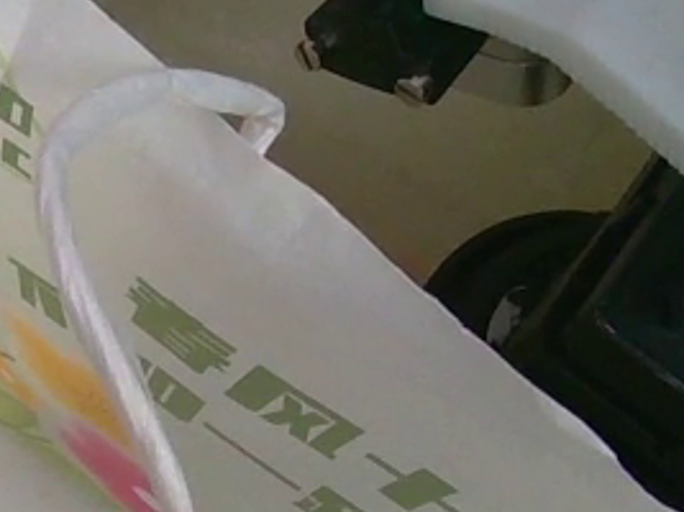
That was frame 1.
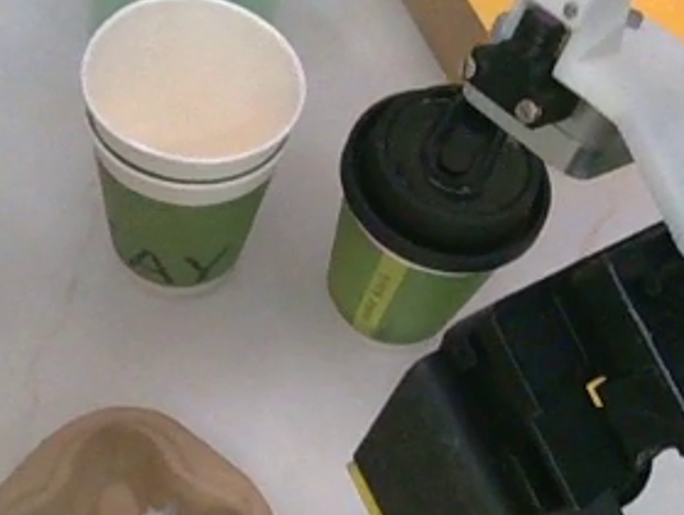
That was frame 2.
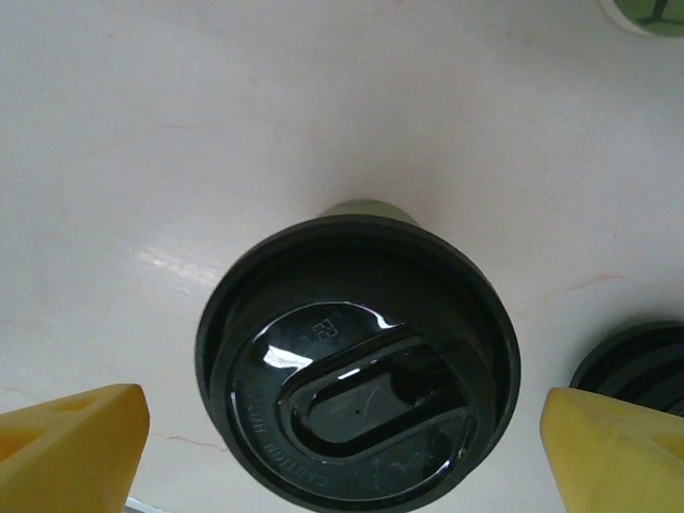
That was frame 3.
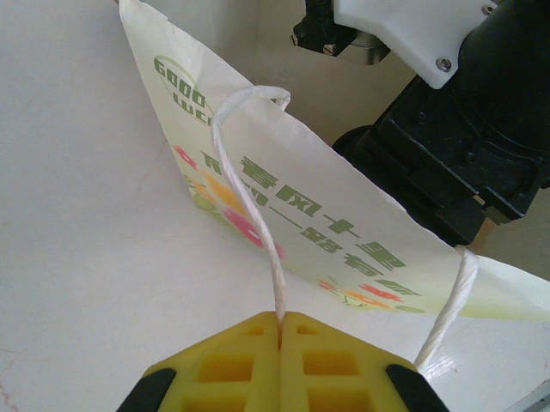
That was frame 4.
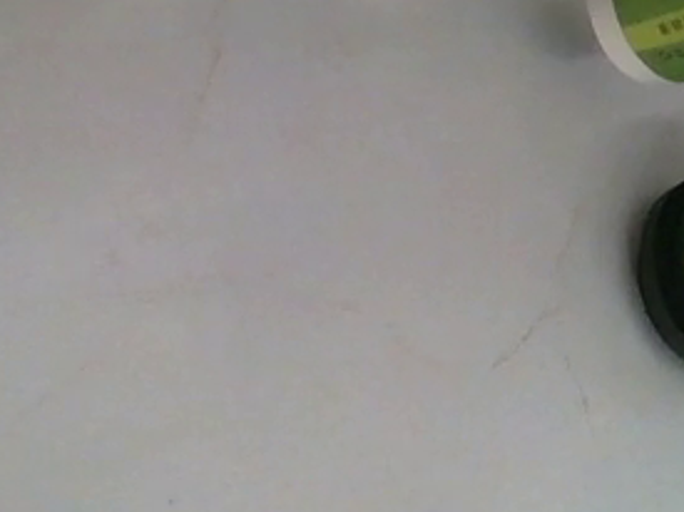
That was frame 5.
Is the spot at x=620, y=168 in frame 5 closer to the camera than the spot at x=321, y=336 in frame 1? No
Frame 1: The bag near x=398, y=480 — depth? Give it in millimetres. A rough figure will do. About 161 millimetres
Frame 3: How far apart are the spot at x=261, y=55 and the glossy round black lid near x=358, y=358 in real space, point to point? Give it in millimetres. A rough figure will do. About 156 millimetres
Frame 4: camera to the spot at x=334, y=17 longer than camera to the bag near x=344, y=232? No
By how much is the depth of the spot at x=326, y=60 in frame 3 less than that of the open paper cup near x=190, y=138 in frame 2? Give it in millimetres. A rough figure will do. 190 millimetres
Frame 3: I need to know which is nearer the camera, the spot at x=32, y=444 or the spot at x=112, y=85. The spot at x=32, y=444
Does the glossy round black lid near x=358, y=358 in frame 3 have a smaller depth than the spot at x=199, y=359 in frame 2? Yes
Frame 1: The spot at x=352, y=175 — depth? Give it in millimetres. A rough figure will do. About 392 millimetres
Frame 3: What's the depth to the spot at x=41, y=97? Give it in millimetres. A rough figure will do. About 207 millimetres
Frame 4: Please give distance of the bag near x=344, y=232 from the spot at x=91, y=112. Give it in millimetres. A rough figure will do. About 348 millimetres
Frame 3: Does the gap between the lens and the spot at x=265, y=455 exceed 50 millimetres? Yes
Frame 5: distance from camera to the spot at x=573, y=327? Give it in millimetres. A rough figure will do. About 386 millimetres
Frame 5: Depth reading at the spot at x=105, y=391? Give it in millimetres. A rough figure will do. About 287 millimetres
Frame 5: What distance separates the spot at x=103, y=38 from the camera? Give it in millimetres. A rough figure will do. About 310 millimetres
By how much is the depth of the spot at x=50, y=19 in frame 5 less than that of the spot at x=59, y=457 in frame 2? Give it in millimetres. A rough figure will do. 72 millimetres
